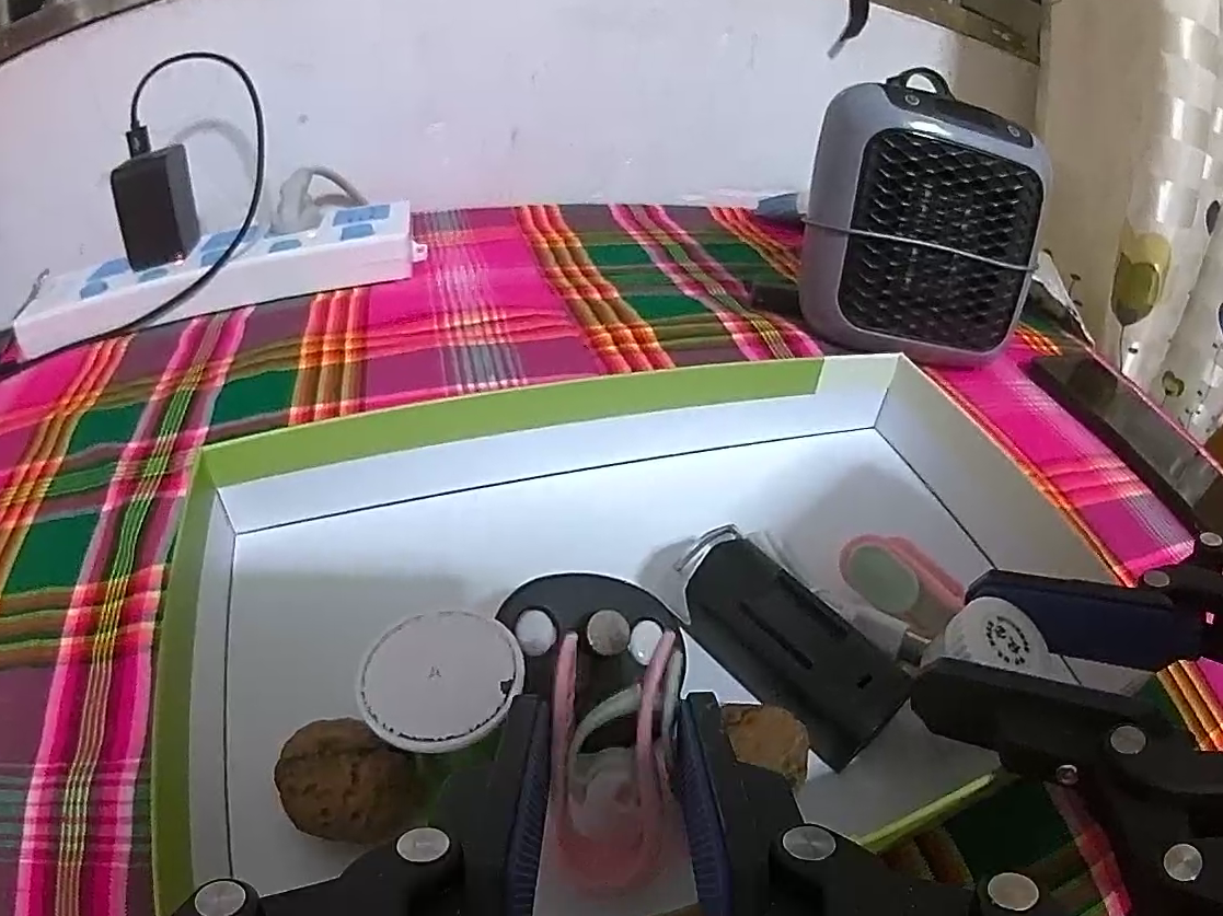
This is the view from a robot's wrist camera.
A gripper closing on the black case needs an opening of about 28 mm.
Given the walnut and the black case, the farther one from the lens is the black case.
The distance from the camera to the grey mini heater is 254 mm.
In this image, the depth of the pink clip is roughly 170 mm.
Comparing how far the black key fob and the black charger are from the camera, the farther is the black charger.
